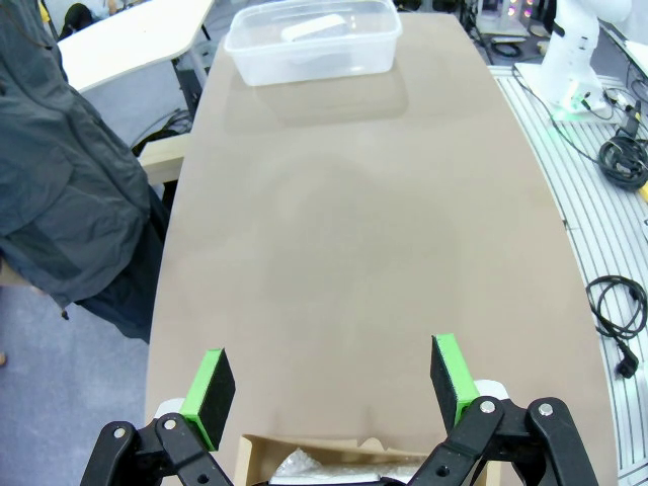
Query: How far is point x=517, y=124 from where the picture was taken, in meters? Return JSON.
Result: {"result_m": 0.570}
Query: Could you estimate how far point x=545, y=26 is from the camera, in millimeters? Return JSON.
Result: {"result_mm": 2277}
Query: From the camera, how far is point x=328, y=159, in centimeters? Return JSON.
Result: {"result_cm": 56.4}
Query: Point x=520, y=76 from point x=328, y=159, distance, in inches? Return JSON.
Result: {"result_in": 26.3}
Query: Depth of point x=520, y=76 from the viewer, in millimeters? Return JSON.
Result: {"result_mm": 823}
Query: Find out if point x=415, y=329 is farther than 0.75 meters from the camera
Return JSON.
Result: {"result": false}
